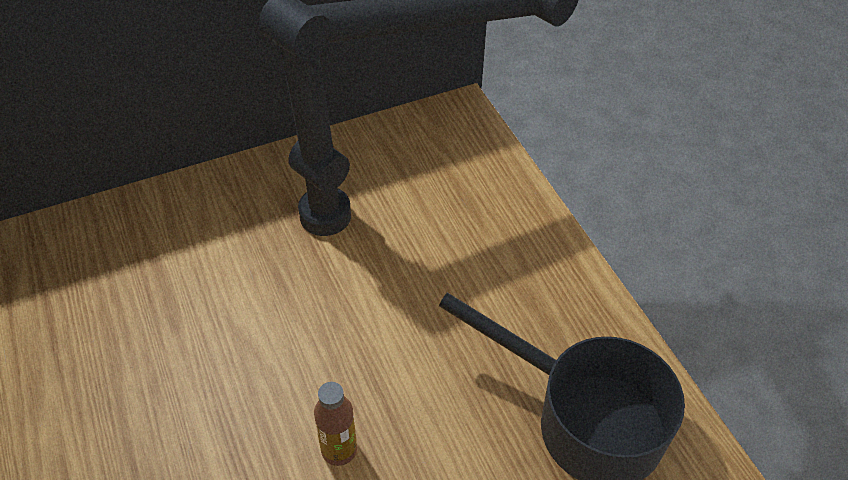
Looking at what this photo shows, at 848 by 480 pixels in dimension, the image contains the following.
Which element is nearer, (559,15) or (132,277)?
(559,15)

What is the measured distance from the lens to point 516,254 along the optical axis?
1.337 metres

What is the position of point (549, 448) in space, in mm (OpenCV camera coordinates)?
(163, 271, 1121)

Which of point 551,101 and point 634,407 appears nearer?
point 634,407

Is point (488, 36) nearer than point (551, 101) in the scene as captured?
No

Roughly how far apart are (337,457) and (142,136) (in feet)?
2.020

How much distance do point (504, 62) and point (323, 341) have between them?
5.633 feet

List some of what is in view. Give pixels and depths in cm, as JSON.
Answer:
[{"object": "bottle", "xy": [335, 425], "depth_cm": 103.2}]

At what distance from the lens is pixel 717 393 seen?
1.998m

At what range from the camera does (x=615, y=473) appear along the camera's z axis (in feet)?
3.483

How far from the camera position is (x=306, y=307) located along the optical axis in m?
1.271

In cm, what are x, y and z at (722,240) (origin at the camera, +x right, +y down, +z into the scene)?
(79.2, 0.1, 228.9)

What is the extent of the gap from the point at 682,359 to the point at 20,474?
147.9cm

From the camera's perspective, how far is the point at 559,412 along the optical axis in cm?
116.1

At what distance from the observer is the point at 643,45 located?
2.806 m

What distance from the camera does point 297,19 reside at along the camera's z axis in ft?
3.438

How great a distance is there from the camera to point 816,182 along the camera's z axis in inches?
95.51

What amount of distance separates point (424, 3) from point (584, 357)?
0.513m
